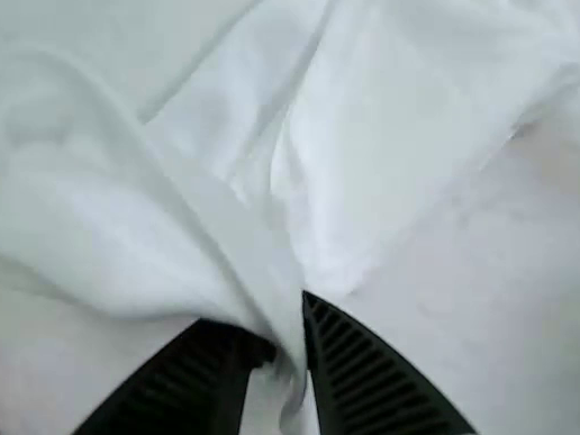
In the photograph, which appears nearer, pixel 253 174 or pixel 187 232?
pixel 187 232

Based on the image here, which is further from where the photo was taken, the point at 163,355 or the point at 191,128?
the point at 191,128

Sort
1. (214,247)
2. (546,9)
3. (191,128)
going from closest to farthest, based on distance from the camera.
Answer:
(214,247) < (546,9) < (191,128)

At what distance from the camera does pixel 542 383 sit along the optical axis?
9.56 inches

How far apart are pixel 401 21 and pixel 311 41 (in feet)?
0.127

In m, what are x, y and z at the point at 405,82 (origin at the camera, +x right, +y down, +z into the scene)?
(0.050, -0.058, 0.219)

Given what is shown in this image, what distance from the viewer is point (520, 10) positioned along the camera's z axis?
0.691 feet

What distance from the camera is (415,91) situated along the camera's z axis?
21.9 cm

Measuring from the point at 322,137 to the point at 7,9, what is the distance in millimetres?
148

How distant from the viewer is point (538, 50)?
0.213 metres

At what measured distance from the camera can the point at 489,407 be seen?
24.7 cm

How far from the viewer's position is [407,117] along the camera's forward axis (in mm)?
222

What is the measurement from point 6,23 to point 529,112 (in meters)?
0.229

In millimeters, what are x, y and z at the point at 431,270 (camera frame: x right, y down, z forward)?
(66, 25, 236)

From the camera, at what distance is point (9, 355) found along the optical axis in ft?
0.845

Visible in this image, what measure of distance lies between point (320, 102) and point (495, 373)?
15.6 cm

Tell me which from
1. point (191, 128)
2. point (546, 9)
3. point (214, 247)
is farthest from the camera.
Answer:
point (191, 128)

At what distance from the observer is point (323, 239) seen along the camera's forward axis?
25.1 centimetres

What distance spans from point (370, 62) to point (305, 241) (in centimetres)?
8.8

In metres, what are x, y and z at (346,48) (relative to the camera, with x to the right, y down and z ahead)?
(0.024, -0.072, 0.218)

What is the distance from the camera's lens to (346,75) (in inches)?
8.70
